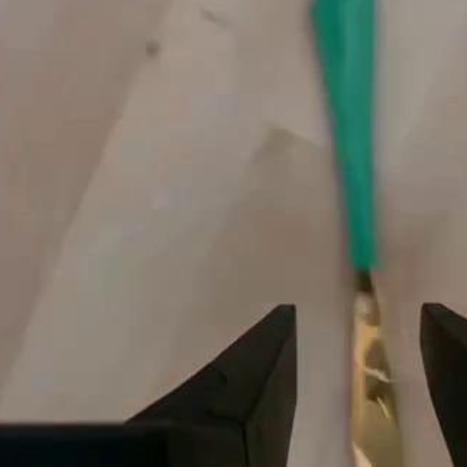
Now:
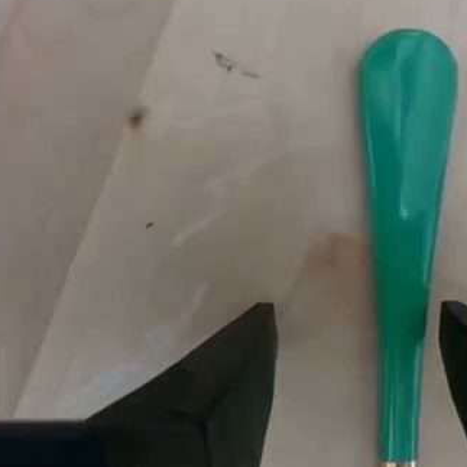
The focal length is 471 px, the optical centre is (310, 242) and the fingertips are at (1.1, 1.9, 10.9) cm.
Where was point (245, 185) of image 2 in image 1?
[229, 96]
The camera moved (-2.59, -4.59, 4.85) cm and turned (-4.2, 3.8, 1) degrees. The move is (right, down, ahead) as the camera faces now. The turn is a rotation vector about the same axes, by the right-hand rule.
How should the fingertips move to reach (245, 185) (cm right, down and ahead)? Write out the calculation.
Same point in image 1: (229, 96)
Lens distortion: small
Without the rotation = (229, 96) rotated by (4.2, -3.8, -1) degrees = (191, 57)
Parallax in y = 57 − 185 = -128 px
Pixels from centre = 57 − 242 = -185 px
Depth = (focal length × move down − pixels from centre × move ahead) / parallax = (471 × (-4.59) − (-185) × 4.85) / (-128) = (-2161.89 − (-897.25)) / (-128) = -1264.64 / (-128) = 9.9 cm
Right of the camera = (x − centre x) × depth / focal length = (245 − 310) × 9.9 / 471 = -1.4 cm
Down from the camera = (y − centre y) × depth / focal length = (185 − 242) × 9.9 / 471 = -1.2 cm
Offset = (right, down, depth) − fingertips = (-1.4, -1.2, 9.9) − (1.1, 1.9, 10.9) = (-2.5, -3.1, -1.0) cm
Between the fingers? no
